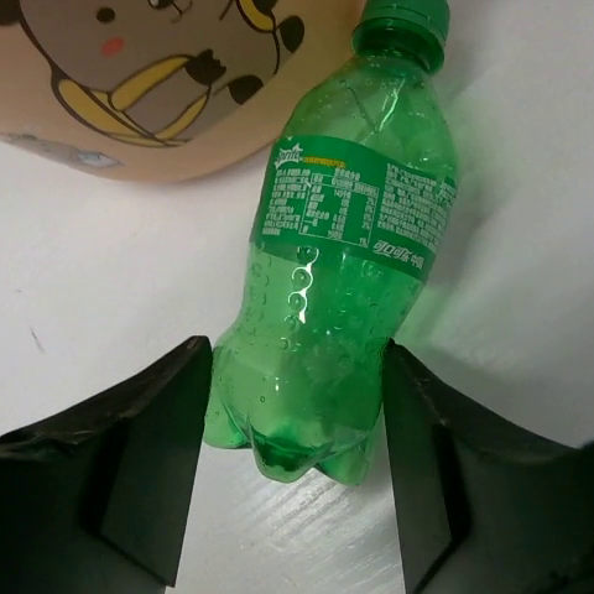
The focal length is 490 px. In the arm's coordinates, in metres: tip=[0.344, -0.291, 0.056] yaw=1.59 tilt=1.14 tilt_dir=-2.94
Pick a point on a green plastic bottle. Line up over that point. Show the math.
Green plastic bottle: pixel (334, 285)
Where the gripper would land: (295, 355)
Gap right in the image ≈ 0.019 m
Gap up in the image ≈ 0.017 m
Image right, in the arm's axes = (cos(yaw), sin(yaw)) = (cos(1.59), sin(1.59)) = (-0.019, 1.000)
Image up, in the arm's axes = (-sin(yaw), cos(yaw)) = (-1.000, -0.019)
Move = gap right · image right + gap up · image up = 0.019 · (-0.019, 1.000) + 0.017 · (-1.000, -0.019) = (-0.017, 0.019) m
Target = tip + move = (0.344, -0.291) + (-0.017, 0.019) = (0.327, -0.272) m
Length of the move = √((-0.017)² + 0.019²) = 0.025 m
Lined up before the move (within 0.02 m)? 0.025 ≥ 0.02, so no
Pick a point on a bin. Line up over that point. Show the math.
Bin: pixel (68, 111)
Where the gripper would land: (295, 355)
Gap right in the image ≈ -0.067 m
Gap up in the image ≈ 0.078 m
Image right, in the arm's axes = (cos(yaw), sin(yaw)) = (cos(1.59), sin(1.59)) = (-0.019, 1.000)
Image up, in the arm's axes = (-sin(yaw), cos(yaw)) = (-1.000, -0.019)
Move = gap right · image right + gap up · image up = -0.067 · (-0.019, 1.000) + 0.078 · (-1.000, -0.019) = (-0.077, -0.068) m
Target = tip + move = (0.344, -0.291) + (-0.077, -0.068) = (0.267, -0.359) m
Length of the move = √((-0.077)² + (-0.068)²) = 0.103 m
Lined up before the move (within 0.02 m)? 0.103 ≥ 0.02, so no
